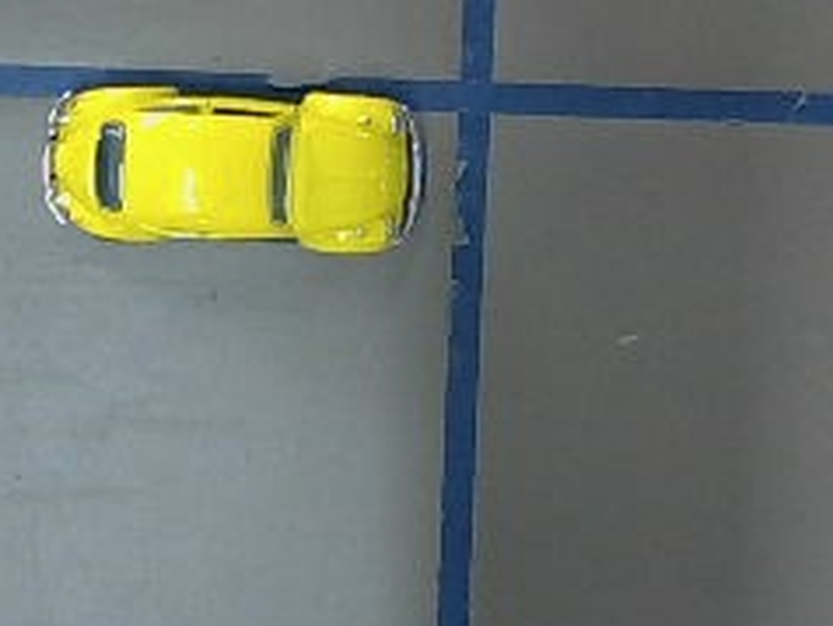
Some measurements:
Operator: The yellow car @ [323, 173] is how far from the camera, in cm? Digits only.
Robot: 47.5
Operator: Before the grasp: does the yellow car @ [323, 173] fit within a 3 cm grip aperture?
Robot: No
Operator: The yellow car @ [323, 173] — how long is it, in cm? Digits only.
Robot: 11.2
